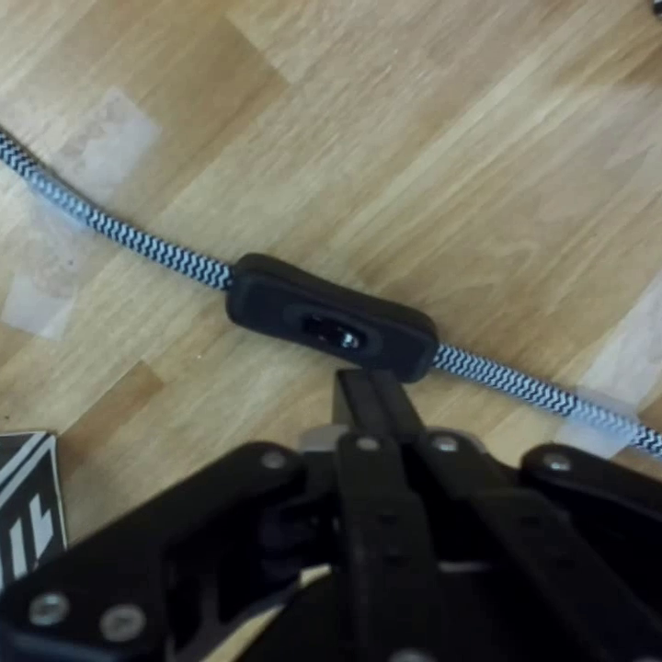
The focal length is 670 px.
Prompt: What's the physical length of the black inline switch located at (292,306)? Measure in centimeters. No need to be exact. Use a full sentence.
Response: The longest visible dimension of the black inline switch located at (292,306) is 6 cm.

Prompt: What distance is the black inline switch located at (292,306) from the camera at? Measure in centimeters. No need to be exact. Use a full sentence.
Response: From the lens, the black inline switch located at (292,306) is about 18 cm away.

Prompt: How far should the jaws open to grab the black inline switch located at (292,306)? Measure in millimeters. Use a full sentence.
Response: Measured across, the black inline switch located at (292,306) comes to 19 mm.

